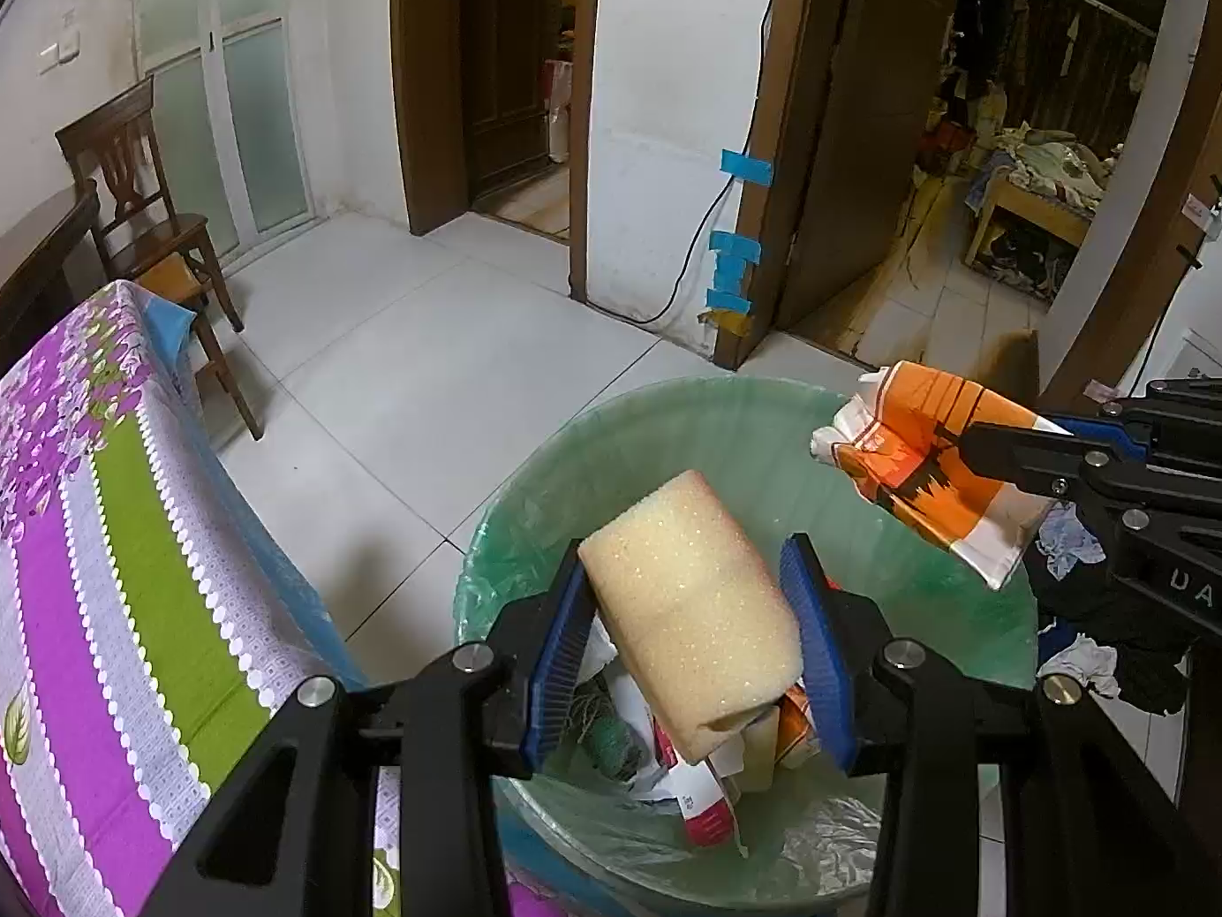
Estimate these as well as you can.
If you counted objects on each side of the photo's vertical midline, which side's count, left or right, would leave out the round trash bin at pixel (806,835)? -> left
With the gripper at the image centre, which of its sides is less likely to bump the round trash bin at pixel (806,835), right or left? -> left
